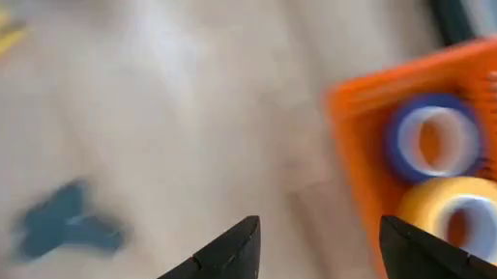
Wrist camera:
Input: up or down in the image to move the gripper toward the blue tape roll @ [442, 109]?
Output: up
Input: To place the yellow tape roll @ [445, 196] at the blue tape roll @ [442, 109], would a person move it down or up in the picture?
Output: up
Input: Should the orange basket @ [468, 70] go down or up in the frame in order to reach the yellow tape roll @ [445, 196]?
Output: down
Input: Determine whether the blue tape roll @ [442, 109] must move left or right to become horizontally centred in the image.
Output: left
